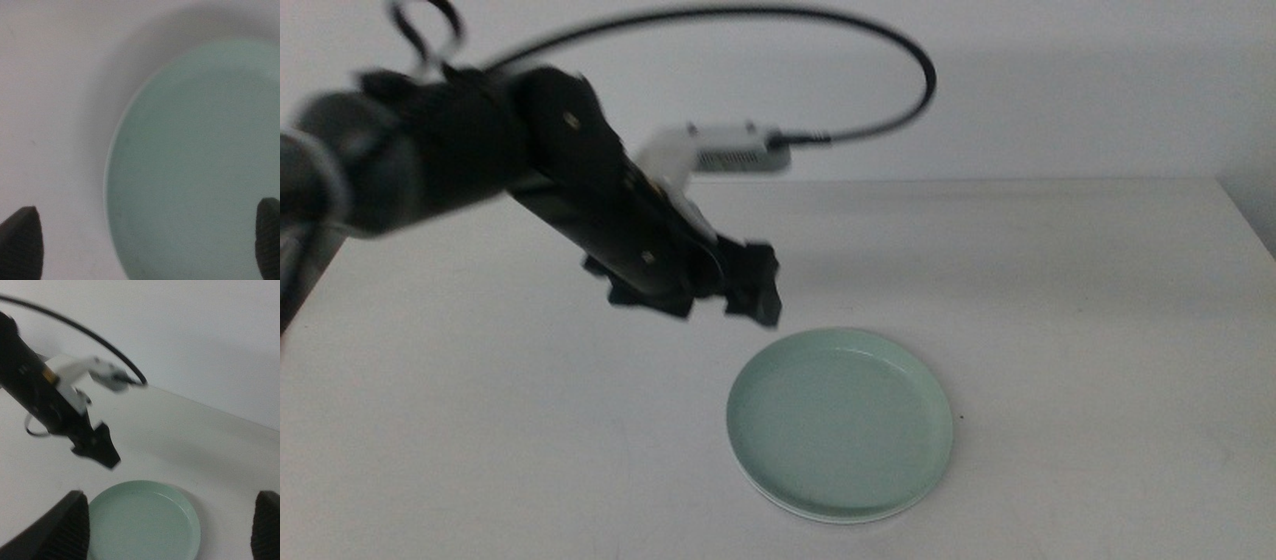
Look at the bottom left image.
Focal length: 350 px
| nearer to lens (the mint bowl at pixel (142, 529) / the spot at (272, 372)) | the mint bowl at pixel (142, 529) |
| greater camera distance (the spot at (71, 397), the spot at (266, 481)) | the spot at (266, 481) |
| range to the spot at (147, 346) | 0.785 m |
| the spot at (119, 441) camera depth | 0.708 m |
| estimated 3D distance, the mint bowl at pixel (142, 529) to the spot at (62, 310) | 0.589 m |
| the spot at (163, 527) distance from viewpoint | 0.550 m |
